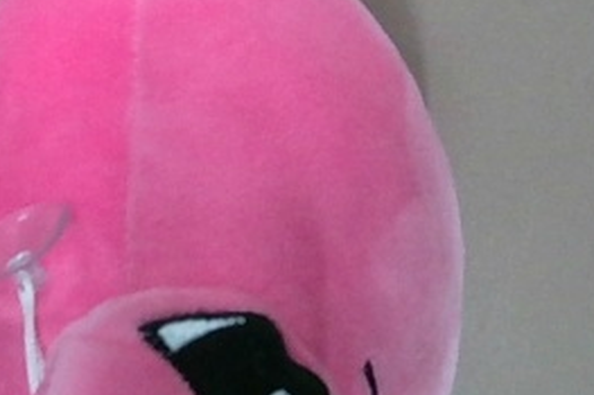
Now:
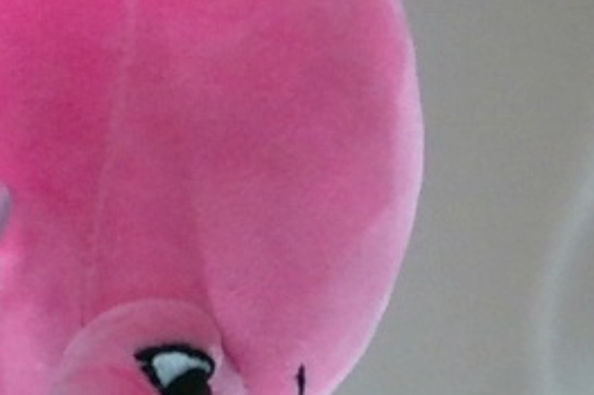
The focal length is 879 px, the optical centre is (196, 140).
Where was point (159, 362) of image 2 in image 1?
moved
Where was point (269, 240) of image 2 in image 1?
moved
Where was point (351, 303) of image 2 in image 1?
moved
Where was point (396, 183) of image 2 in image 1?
moved
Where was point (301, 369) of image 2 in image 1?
moved
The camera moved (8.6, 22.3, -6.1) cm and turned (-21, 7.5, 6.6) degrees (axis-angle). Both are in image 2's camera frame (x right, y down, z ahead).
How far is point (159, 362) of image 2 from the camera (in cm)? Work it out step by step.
Match in image 1: it moved, so can't triangulate
Depth ≈ 12.8 cm
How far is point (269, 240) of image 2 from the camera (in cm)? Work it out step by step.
Match in image 1: it moved, so can't triangulate
Depth ≈ 16.0 cm
